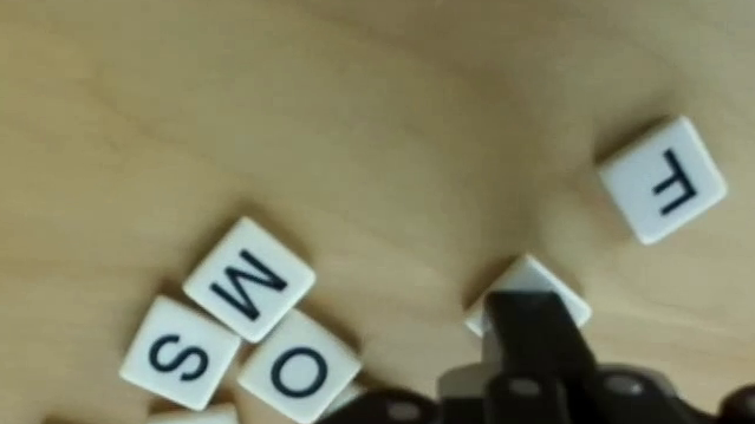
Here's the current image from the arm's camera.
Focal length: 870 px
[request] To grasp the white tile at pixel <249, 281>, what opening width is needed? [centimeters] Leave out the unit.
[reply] 1.8
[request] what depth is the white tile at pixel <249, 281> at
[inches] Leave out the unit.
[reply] 6.4
